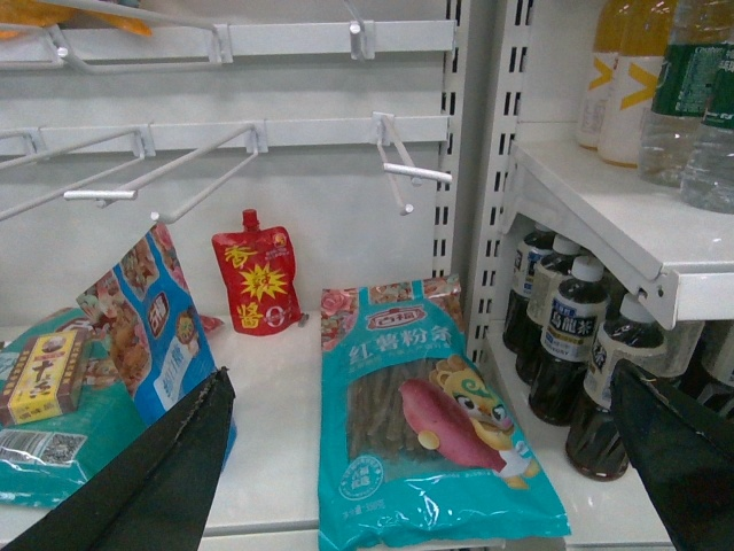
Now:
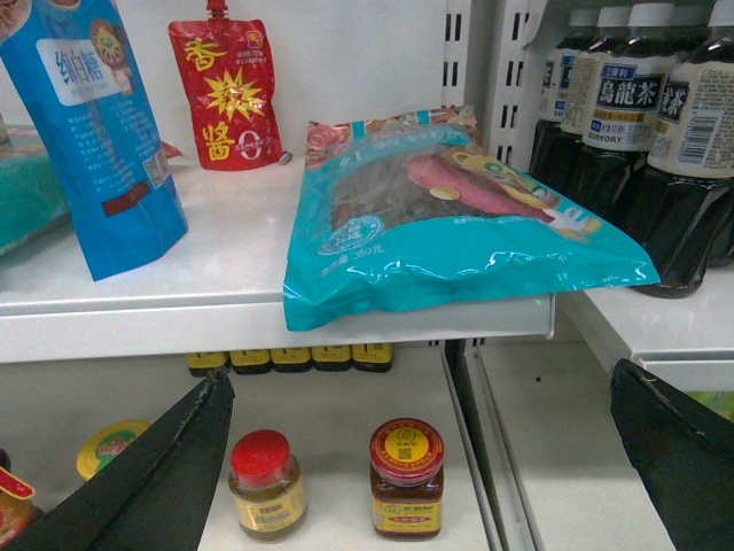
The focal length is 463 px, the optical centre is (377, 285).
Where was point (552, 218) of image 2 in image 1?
[504, 463]
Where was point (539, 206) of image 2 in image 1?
[497, 446]
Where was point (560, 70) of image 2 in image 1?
[527, 262]
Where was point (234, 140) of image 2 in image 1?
[262, 314]
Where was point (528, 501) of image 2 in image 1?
out of view
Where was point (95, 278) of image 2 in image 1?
hidden
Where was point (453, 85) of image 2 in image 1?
[442, 255]
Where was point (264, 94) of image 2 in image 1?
[287, 278]
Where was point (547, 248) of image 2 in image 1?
[497, 505]
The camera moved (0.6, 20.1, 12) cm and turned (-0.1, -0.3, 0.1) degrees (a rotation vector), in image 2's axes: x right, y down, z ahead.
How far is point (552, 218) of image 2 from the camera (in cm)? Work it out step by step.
Same point in image 1: (504, 463)
Lens distortion: small
With the camera's turn undone = (504, 463) rotated by (0.1, 0.3, -0.1) degrees = (507, 462)
Shift in y = 462 − 218 = 244 px
Pixels from centre = 462 − 285 = 177 px
Depth = (focal length × move down − pixels from centre × move ahead) / shift = (463 × 20.1 − 177 × 12) / 244 = (9306.3 − 2124) / 244 = 7182.3 / 244 = 29.4 cm
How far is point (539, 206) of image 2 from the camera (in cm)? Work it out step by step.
Same point in image 1: (497, 446)
Lens distortion: small
With the camera's turn undone = (497, 446) rotated by (0.1, 0.3, -0.1) degrees = (500, 445)
Shift in y = 445 − 206 = 239 px
Pixels from centre = 445 − 285 = 160 px
Depth = (focal length × move down − pixels from centre × move ahead) / shift = (463 × 20.1 − 160 × 12) / 239 = (9306.3 − 1920) / 239 = 7386.3 / 239 = 30.9 cm
